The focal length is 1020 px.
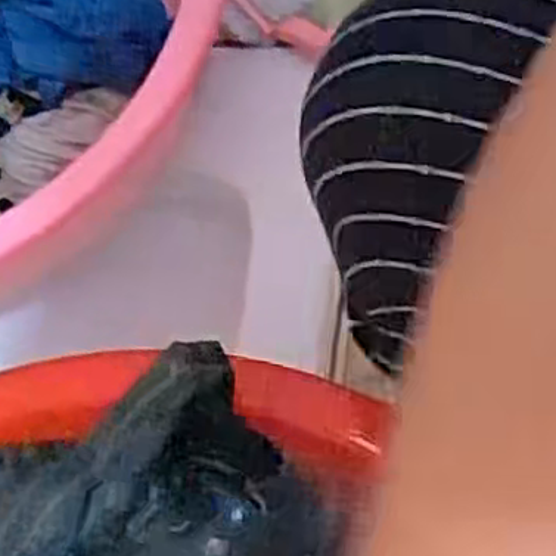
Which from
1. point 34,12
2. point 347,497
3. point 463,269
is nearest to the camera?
point 463,269

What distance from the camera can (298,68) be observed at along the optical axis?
650mm

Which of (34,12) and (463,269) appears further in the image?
(34,12)

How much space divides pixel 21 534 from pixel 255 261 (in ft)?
0.92

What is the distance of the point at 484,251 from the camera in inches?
9.11

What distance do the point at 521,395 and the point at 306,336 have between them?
45.5 cm

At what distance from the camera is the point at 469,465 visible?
0.693 ft

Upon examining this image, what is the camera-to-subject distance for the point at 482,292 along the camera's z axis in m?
0.23

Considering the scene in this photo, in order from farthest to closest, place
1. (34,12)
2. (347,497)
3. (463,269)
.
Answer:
1. (34,12)
2. (347,497)
3. (463,269)

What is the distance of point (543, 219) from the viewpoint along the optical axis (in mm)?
223

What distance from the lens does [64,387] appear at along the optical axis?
445 millimetres

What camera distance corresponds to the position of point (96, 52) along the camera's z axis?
575 millimetres

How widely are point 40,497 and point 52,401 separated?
0.04 metres

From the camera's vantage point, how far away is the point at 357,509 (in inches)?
16.15

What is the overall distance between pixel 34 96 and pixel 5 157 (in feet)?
0.13

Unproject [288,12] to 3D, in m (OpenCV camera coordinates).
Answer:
(0.007, -0.169, 0.641)

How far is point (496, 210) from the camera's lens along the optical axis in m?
0.23

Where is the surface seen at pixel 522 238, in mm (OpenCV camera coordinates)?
(55, -9, 226)

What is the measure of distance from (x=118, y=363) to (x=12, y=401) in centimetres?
4.7

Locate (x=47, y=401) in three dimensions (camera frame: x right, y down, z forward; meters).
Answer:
(-0.097, 0.052, 0.444)

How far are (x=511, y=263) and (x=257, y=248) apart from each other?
1.423 feet

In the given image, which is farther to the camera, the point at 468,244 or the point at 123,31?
the point at 123,31
